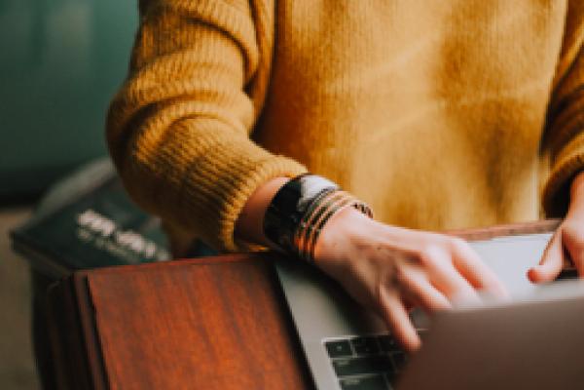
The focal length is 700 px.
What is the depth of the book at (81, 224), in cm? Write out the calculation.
Endpoints: (13, 248), (113, 165)
Real size ≈ 26.3 cm
Apparent size = √((113 - 13)² + (248 - 165)²) = 130 px
Distance = focal length × real size / apparent size = 700 × 26.3 / 130 = 141.6 cm
